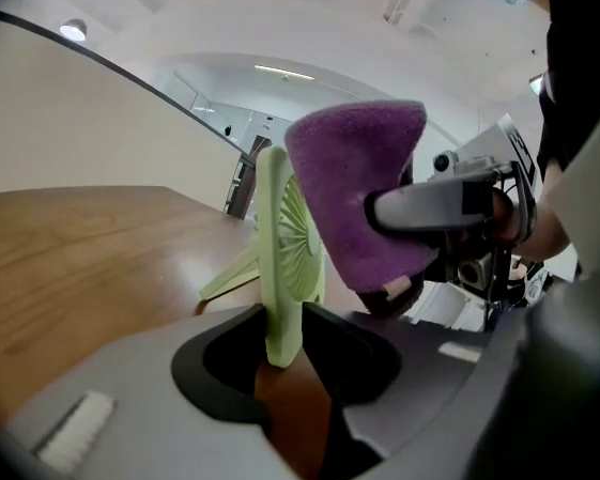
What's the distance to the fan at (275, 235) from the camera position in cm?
approx. 8.9 cm
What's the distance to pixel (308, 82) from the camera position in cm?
approx. 255.9 cm
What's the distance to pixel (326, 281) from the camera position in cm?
approx. 29.6 cm
